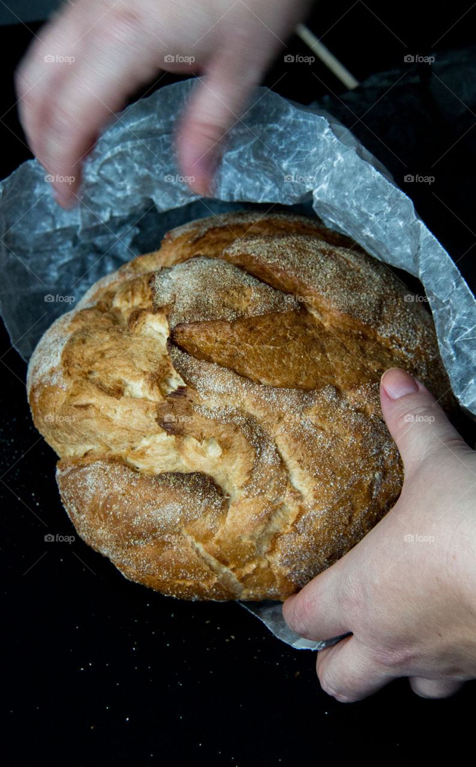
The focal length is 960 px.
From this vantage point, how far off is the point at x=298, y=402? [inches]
14.2 in.
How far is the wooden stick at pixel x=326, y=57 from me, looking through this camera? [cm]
52.8 cm.
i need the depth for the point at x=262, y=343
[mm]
367 mm.
